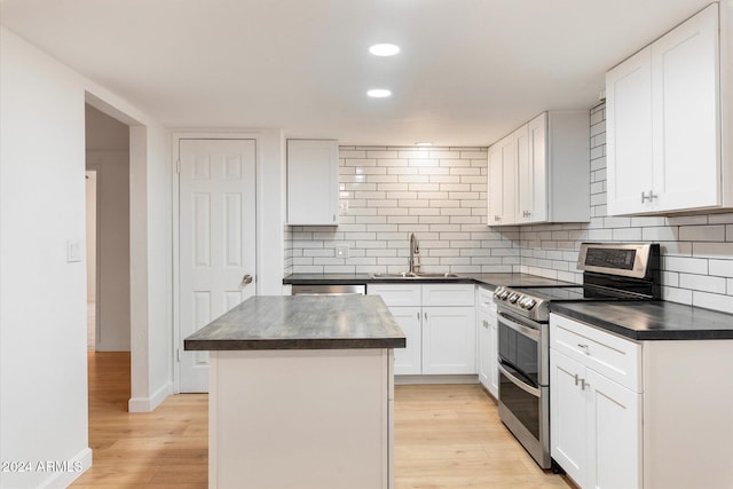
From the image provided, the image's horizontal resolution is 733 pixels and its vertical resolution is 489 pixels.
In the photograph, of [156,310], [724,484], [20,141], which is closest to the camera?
[724,484]

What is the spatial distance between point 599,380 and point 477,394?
201 cm

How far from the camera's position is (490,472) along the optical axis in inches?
106

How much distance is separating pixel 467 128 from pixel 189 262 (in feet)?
8.45

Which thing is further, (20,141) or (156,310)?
(156,310)

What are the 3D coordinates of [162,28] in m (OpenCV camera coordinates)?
(-0.90, -0.95, 2.14)

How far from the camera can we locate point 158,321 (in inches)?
153

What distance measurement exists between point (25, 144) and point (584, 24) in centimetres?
257

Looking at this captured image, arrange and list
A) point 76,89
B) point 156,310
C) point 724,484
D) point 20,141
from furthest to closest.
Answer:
1. point 156,310
2. point 76,89
3. point 20,141
4. point 724,484

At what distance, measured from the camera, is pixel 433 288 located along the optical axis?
424cm

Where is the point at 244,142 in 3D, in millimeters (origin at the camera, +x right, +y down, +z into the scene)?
(-1028, -859, 4121)

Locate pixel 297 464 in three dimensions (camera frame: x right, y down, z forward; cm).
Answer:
(-26, 83, 185)

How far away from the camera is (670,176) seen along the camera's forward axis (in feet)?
7.14

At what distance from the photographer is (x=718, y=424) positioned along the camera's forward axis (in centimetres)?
187

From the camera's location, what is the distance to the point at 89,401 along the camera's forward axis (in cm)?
393

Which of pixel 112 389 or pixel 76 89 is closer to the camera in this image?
pixel 76 89

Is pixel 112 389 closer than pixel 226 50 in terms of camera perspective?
No

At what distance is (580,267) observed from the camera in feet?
11.0

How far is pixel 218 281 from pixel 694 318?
3328 mm

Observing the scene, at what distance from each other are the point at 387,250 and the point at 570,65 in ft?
8.58

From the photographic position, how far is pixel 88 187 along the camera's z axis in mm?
8391

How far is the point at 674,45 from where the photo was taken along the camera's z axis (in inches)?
84.2

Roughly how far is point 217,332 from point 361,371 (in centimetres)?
58
